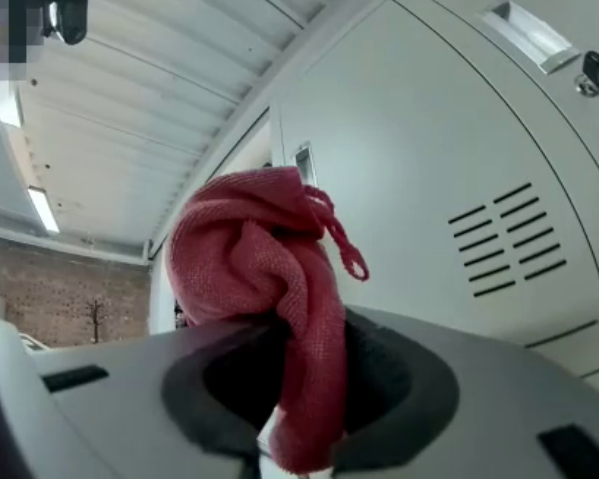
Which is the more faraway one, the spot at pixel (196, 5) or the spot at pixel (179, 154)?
spot at pixel (179, 154)

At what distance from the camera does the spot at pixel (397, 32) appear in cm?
18.4

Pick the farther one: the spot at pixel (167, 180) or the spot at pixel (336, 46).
spot at pixel (167, 180)

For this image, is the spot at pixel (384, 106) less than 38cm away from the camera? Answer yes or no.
yes

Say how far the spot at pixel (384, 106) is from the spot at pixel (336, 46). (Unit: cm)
18.1

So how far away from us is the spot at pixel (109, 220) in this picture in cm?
285.2

